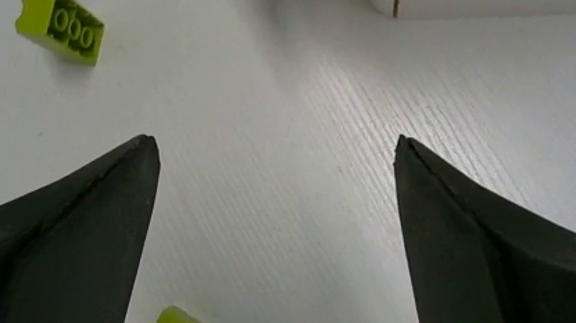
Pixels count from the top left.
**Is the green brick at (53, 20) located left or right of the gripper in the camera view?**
left

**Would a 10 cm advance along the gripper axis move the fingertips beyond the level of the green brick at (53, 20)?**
no

